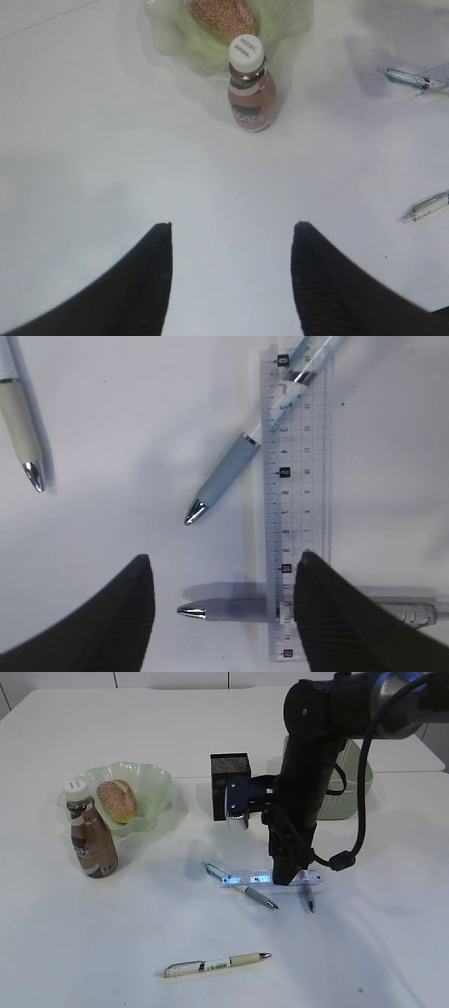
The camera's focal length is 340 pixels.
The coffee seen at (249, 88) relative to the end effector axis, up/down, as seen from the wrist camera? Reply in plain English.

Moving 1.2 centimetres up aligns it.

How far do the fingertips need to slide left or right to match up with the coffee seen at (249, 88)? Reply in plain English.

Maybe 2.1 centimetres right.

How far must the jaws travel forward to reach the level of the coffee seen at (249, 88)? Reply in plain English.

25.4 centimetres in the pointing direction.

